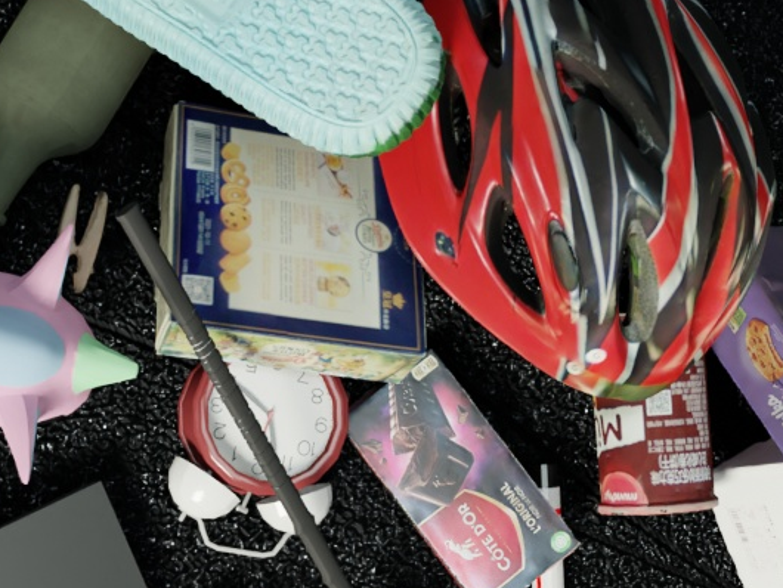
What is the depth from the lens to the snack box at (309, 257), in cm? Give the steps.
Opposite edges: (258, 119), (258, 362)
Physical span across the line of sight ≈ 13.6 cm
Span in pixels = 362 - 119 = 243 px
Focal length ≈ 1360 px
Depth = focal length × physical span / span in pixels = 1360 × 13.6 / 243 = 76.1 cm
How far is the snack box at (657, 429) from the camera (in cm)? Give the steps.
Opposite edges: (699, 357), (699, 511)
Physical span across the line of sight ≈ 9.4 cm
Span in pixels = 511 - 357 = 154 px
Depth = focal length × physical span / span in pixels = 1360 × 9.4 / 154 = 83.0 cm
